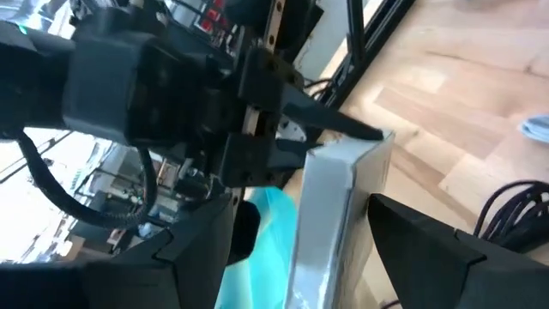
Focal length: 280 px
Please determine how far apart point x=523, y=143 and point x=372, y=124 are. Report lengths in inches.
8.1
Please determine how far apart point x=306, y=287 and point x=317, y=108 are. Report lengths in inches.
3.4
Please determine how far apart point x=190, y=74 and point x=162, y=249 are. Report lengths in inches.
4.4
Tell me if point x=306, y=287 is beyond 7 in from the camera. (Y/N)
N.
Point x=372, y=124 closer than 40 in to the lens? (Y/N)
Y.
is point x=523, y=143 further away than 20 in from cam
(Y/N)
N.
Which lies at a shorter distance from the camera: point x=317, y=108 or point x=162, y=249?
point x=162, y=249
